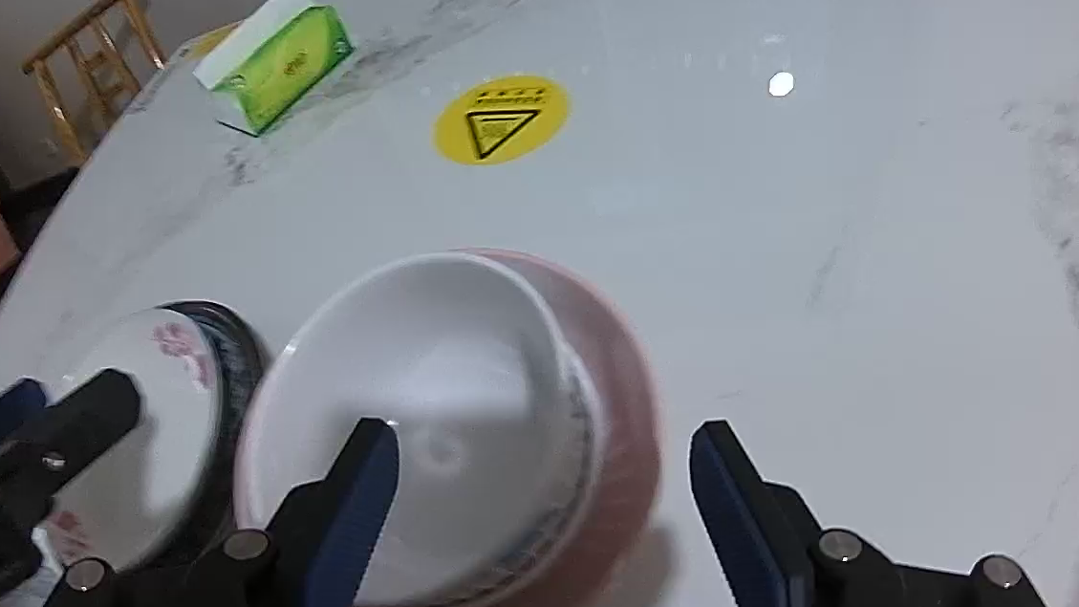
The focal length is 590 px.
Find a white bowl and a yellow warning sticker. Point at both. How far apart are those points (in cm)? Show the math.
White bowl: pixel (442, 345), depth ≈ 21.0 cm
Yellow warning sticker: pixel (506, 117), depth ≈ 39.8 cm
Gap in the image plane ≈ 13.3 cm
Depth gap = 39.8 - 21.0 = 18.8 cm
Straight-line distance = sqrt(gap in the image plane^2 + depth gap^2) = sqrt(13.3^2 + 18.8^2) = 23.0 cm
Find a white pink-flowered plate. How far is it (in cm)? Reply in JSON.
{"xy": [118, 513], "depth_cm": 25.1}
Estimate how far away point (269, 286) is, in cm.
35.3
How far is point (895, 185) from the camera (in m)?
0.289
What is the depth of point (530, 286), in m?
0.180
